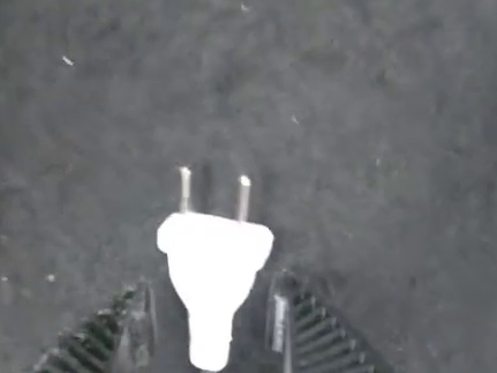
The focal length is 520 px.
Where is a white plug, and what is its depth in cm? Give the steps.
Position in the image: (216, 252)
Endpoints: (160, 249), (252, 284)
Size in pixels = √((252 - 160)² + (284 - 249)²) = 98 px
True size ≈ 2.3 cm
Distance = focal length × true size / size in pixels = 520 × 2.3 / 98 = 12.2 cm
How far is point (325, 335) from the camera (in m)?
0.106
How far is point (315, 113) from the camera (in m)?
0.117
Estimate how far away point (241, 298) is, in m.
0.116
